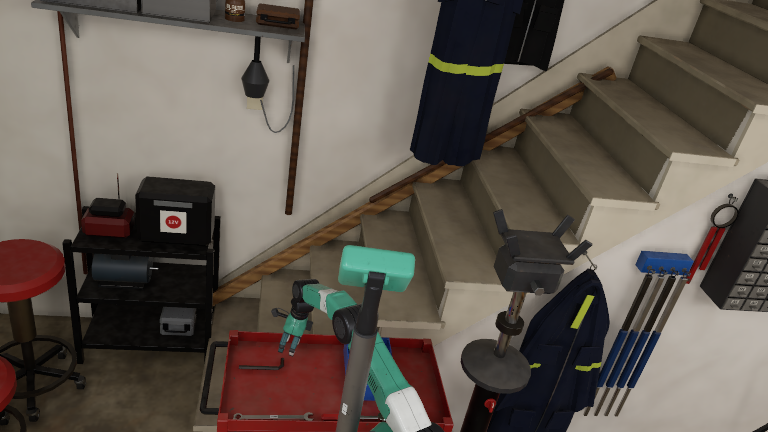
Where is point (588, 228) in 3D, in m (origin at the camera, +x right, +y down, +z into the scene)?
(0.758, 0.046, 2.313)

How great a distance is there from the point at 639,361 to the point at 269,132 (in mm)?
1914

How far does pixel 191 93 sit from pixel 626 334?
211.0 centimetres

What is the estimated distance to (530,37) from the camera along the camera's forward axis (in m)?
2.670

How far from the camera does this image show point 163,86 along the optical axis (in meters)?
2.725

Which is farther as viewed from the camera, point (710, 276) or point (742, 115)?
point (710, 276)

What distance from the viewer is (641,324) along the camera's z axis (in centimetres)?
251.5

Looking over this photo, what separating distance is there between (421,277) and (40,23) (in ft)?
6.178

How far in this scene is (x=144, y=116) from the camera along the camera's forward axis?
2.784 m

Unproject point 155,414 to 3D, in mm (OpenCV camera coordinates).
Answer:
(-1044, 907, 2852)

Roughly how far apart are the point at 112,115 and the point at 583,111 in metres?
2.122

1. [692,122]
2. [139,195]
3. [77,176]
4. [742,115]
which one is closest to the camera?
[742,115]

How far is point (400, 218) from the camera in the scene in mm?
3108

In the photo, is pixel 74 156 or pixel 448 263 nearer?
pixel 448 263

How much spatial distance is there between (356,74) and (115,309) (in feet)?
5.680

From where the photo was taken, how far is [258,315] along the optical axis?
9.647 feet

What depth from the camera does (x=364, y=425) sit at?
6.461ft

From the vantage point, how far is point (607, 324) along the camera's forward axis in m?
2.437

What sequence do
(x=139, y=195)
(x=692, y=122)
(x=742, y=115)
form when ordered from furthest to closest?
(x=139, y=195)
(x=692, y=122)
(x=742, y=115)

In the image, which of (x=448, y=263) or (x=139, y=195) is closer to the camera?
(x=448, y=263)

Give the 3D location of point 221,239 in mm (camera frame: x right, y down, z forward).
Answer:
(-823, 119, 3162)

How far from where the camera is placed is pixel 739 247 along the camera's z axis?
234.9cm

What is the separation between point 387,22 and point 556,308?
4.547 ft
